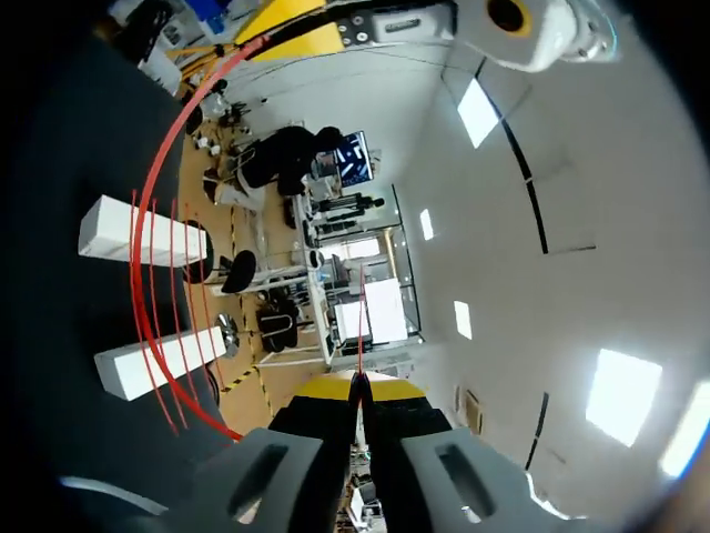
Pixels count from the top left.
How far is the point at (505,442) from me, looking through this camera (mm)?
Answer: 2032
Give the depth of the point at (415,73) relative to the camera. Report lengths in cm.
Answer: 206.1
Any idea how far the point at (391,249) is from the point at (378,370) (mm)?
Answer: 2504
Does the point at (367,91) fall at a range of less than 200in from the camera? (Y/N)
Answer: Y.
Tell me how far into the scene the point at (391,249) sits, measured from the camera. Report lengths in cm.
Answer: 489.2
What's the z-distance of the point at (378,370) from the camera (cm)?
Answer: 434.8
